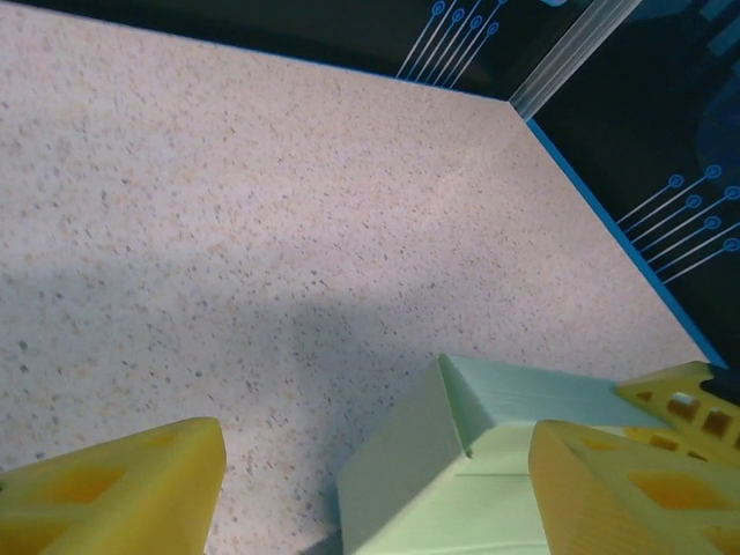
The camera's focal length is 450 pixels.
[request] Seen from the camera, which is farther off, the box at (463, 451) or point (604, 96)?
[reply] point (604, 96)
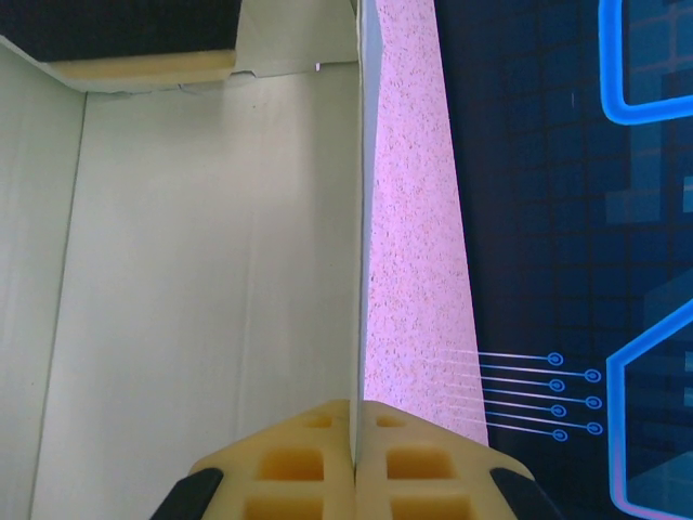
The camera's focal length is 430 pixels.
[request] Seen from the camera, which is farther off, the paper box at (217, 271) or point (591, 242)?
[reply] point (591, 242)
